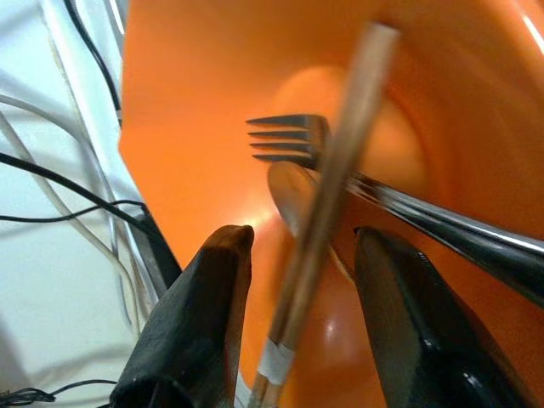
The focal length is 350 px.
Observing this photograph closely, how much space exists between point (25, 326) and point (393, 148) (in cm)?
41.9

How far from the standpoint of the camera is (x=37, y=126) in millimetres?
329

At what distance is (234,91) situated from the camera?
16.0 centimetres

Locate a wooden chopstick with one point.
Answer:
[340,144]

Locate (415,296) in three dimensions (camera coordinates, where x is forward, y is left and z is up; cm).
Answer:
(6.5, -2.7, -1.6)

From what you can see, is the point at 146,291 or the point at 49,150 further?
the point at 146,291

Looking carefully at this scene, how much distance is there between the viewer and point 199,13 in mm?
128

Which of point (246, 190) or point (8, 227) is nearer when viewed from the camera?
point (246, 190)

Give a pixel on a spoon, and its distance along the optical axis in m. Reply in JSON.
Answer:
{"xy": [287, 189], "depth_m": 0.163}

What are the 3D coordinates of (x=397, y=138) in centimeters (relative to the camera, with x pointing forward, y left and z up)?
(11.6, -4.2, 2.5)

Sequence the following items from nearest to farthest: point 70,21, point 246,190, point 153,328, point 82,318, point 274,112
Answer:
point 153,328 → point 274,112 → point 246,190 → point 70,21 → point 82,318

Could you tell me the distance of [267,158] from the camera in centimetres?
17.3

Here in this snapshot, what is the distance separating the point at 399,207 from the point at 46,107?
0.367m

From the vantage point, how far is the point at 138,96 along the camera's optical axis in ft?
0.558

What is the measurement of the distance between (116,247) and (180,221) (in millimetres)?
230

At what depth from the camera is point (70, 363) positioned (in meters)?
0.401

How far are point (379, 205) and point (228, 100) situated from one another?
9.8 centimetres

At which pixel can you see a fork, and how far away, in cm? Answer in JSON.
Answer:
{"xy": [289, 139], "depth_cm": 15.8}

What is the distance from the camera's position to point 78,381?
0.409m

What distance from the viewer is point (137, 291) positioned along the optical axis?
1.360ft
